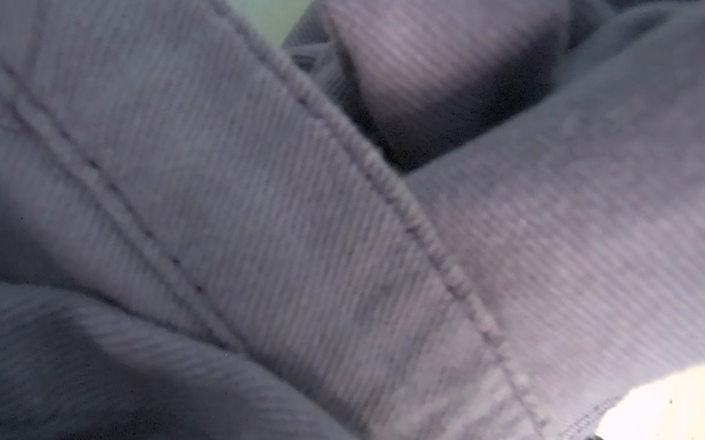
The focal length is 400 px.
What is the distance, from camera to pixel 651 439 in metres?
0.243

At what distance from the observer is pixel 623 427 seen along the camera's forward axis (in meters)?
0.226

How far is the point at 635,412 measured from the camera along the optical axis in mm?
232

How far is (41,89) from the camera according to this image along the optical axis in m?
0.065

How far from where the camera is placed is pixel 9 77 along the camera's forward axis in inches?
2.49
